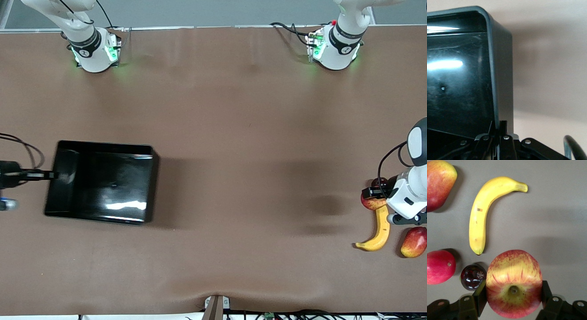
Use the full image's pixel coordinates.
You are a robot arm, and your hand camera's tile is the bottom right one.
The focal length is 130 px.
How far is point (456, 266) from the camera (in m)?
0.336
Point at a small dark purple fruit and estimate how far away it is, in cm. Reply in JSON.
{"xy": [472, 276], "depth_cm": 28.8}
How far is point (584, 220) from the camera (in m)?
0.305
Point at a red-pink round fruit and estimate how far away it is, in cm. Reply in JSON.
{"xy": [435, 267], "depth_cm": 26.7}
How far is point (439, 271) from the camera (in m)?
0.271
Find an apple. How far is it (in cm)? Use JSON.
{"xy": [514, 283], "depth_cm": 13.1}
